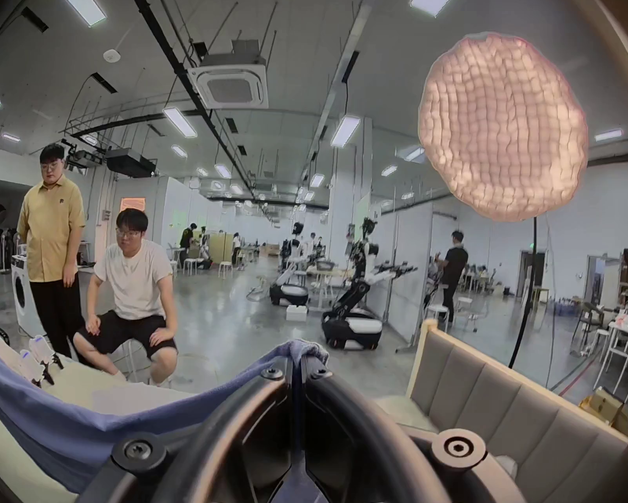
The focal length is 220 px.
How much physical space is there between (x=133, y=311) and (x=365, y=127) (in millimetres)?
6638

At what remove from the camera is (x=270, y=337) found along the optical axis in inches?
99.66

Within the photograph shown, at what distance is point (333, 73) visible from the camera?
3793 millimetres

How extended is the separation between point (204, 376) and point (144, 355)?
0.654 m

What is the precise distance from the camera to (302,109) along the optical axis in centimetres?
529.0

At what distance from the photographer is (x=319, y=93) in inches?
179.55

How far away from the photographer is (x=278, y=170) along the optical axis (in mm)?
7569

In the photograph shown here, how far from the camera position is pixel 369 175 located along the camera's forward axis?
19.261 feet

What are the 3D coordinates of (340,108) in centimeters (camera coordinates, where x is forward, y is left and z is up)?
(512.5, -73.9, 377.7)

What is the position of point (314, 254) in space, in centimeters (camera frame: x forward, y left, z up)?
(412.8, -1.9, -4.6)

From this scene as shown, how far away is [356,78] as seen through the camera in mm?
3919

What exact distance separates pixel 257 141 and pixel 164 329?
6.881 meters

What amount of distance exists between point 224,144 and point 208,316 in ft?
15.235

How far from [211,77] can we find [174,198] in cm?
508.5

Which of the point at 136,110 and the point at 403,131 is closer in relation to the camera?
the point at 136,110

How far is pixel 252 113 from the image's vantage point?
17.717ft

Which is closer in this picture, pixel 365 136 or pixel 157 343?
pixel 157 343

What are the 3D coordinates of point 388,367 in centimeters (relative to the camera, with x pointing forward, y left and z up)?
(199.2, -77.5, -116.0)

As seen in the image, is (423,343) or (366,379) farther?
(366,379)

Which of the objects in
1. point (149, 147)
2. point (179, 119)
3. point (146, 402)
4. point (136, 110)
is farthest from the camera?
point (149, 147)

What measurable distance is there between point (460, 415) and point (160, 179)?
310.79 inches

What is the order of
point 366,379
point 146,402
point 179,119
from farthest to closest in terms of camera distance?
point 179,119 → point 366,379 → point 146,402

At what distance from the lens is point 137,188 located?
5424 millimetres
